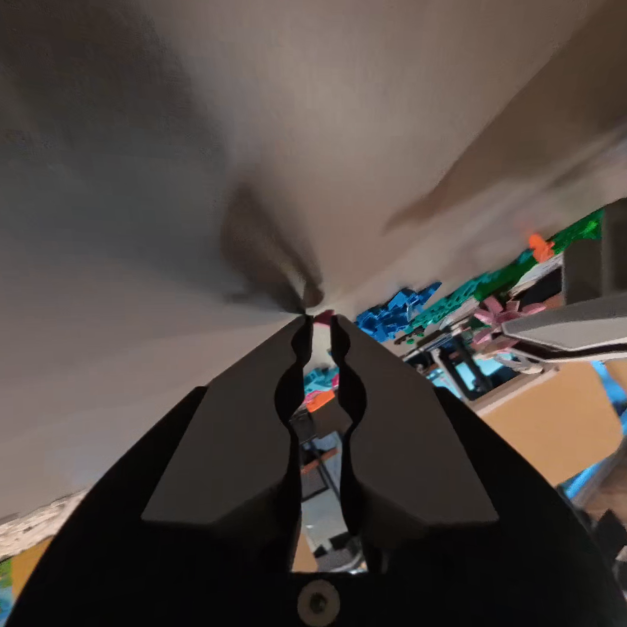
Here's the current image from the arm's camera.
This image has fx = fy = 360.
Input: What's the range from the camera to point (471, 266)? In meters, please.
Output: 0.252 m
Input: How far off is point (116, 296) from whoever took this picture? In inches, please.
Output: 3.1 in
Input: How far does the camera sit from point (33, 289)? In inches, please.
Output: 2.6 in
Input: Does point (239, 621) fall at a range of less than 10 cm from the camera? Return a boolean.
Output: true
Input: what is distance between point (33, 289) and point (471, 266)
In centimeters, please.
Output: 24.6 cm
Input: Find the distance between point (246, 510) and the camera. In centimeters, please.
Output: 6.3 cm
